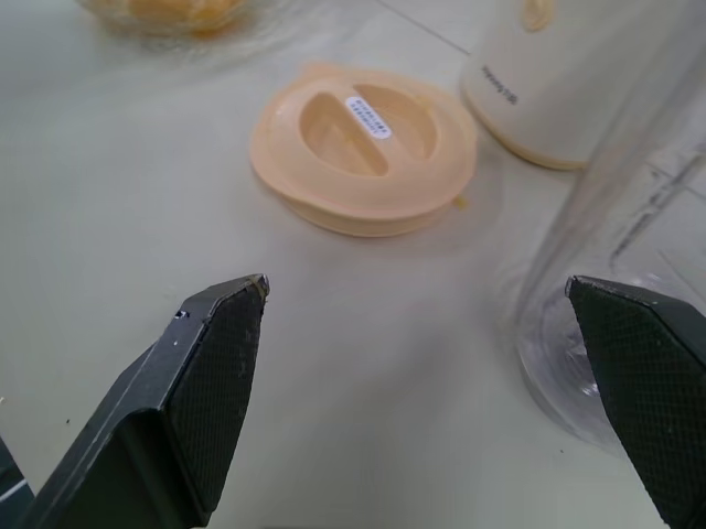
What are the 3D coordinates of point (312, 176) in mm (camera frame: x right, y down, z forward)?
(-19, -47, 234)

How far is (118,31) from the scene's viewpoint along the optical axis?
321 mm

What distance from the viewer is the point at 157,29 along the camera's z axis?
1.075 feet

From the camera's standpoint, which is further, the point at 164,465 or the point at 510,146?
the point at 510,146

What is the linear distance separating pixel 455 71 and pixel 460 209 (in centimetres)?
14.6

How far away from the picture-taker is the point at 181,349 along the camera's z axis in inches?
2.57

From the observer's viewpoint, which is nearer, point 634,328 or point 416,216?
point 634,328

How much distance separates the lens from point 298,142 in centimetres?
24.4

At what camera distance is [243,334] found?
0.086m

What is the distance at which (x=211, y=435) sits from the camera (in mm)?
68

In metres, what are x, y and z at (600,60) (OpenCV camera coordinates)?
(0.136, -0.111, 0.233)

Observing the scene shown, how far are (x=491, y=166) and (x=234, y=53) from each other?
20.4 centimetres

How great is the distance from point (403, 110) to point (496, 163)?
2.79 inches

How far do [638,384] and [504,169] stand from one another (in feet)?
0.755

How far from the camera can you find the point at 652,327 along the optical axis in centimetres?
7.2

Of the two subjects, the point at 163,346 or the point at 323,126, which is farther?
the point at 323,126

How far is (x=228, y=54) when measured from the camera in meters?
0.320

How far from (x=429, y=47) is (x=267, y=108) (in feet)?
0.569

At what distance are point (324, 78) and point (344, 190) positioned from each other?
0.306 feet

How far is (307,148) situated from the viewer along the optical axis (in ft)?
0.793

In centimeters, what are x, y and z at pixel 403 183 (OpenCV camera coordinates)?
(3.0, -4.5, 24.0)
